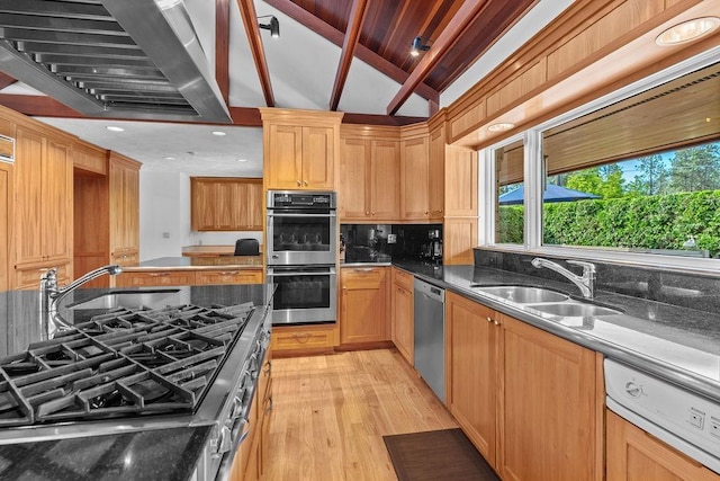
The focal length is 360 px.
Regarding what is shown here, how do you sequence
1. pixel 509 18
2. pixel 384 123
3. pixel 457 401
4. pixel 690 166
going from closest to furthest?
pixel 690 166
pixel 457 401
pixel 509 18
pixel 384 123

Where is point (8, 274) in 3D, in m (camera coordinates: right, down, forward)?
(-3.21, 0.31, 3.27)

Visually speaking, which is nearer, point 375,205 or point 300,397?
point 300,397

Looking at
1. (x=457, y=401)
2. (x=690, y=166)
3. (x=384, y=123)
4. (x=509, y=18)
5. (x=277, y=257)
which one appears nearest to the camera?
(x=690, y=166)

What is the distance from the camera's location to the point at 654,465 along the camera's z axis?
0.93 metres

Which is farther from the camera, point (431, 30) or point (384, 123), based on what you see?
point (384, 123)

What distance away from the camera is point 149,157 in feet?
17.2

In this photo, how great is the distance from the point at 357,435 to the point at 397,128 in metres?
2.93

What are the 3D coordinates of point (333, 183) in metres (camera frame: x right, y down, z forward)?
(-0.26, -0.57, 3.53)

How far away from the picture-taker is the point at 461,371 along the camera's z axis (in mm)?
2088

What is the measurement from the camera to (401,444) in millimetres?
2072

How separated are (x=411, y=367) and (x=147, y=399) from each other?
9.05 feet

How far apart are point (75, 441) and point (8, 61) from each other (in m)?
1.11

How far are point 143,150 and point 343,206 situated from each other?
121 inches

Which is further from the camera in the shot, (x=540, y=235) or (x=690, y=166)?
(x=540, y=235)

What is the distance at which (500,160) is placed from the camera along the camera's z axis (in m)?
3.22

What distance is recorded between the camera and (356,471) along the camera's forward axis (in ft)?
6.10

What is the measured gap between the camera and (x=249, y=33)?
7.32 ft

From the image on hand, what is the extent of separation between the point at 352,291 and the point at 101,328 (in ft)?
8.32

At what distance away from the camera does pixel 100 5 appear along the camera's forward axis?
0.86 meters

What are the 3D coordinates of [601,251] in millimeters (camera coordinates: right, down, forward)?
(1418, 66, 2102)

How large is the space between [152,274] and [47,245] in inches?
44.8

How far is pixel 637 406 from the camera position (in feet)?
3.19
